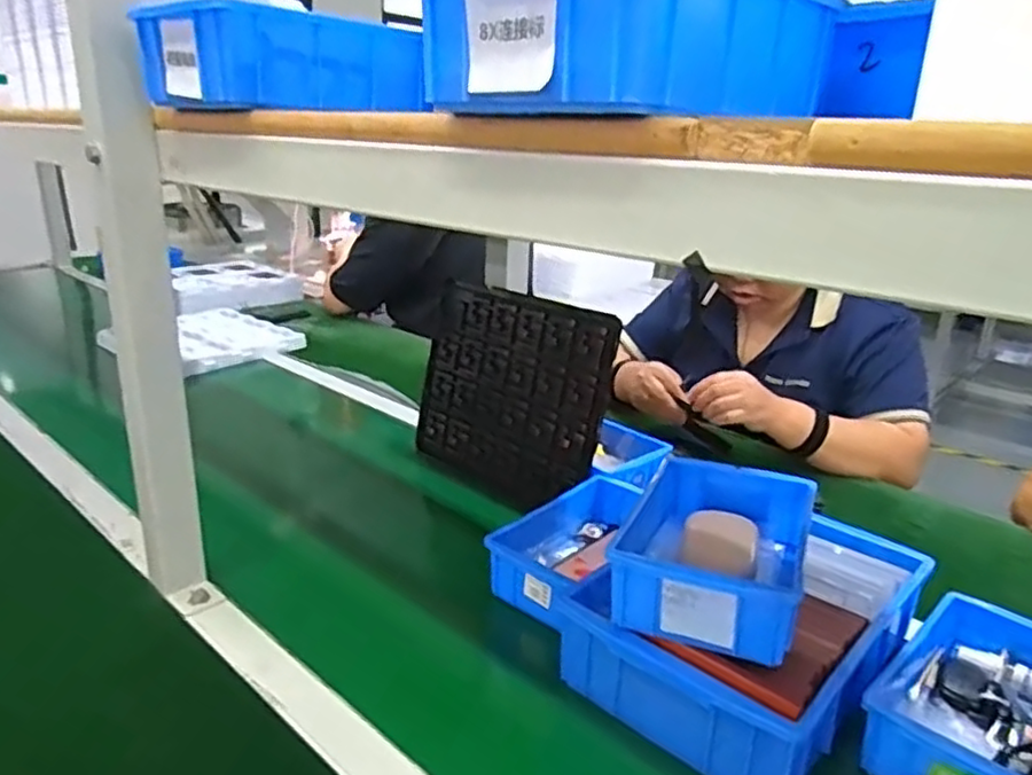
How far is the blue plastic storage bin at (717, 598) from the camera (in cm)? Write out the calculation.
Edges: (607, 551), (802, 593)
Actual size ≈ 16.3 cm
Apparent size = √((802 - 607)² + (593 - 551)²) = 199 px
Focal length ≈ 740 px
Distance = focal length × actual size / apparent size = 740 × 16.3 / 199 = 60.6 cm
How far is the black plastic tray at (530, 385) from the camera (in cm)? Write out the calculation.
Edges: (567, 304), (517, 510)
Actual size ≈ 26.9 cm
Apparent size = √((567 - 517)² + (510 - 304)²) = 212 px
Distance = focal length × actual size / apparent size = 740 × 26.9 / 212 = 93.9 cm
